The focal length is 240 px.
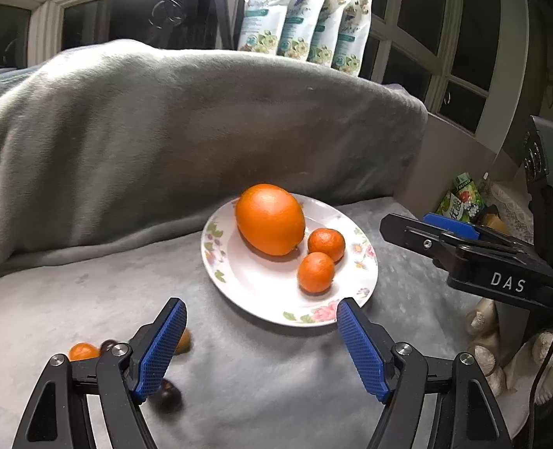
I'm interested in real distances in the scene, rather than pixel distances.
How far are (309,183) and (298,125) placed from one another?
0.088 m

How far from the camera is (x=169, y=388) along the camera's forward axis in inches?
4.73

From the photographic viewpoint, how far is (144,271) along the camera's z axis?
0.678 ft

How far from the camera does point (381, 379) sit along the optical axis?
63mm

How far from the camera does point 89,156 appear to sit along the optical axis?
162mm

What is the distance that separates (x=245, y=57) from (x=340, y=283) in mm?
238

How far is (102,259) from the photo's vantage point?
20.5 cm

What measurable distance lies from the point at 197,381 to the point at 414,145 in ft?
1.508

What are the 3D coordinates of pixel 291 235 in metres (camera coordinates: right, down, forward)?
(0.014, 0.010, 0.228)

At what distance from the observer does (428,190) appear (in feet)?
1.744

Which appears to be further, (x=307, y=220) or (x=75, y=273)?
(x=307, y=220)

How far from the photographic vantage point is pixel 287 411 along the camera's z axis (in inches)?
5.33

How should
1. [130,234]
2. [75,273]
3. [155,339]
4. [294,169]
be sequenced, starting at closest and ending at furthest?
1. [155,339]
2. [75,273]
3. [130,234]
4. [294,169]

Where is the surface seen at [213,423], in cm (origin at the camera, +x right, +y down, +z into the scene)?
(-4.2, 13.8, 11.9)

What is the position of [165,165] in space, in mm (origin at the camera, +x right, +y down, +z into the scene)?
(-102, -56, 200)

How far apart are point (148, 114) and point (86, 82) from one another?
68mm

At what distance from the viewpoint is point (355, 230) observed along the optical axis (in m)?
0.272

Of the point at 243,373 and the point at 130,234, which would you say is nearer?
the point at 243,373

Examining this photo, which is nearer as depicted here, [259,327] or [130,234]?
[259,327]

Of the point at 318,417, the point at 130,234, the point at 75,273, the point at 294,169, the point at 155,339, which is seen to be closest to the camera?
the point at 155,339

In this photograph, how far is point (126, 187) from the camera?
19.3 centimetres

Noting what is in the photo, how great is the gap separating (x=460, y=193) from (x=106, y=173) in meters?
0.810

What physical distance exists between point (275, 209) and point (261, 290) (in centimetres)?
7.6
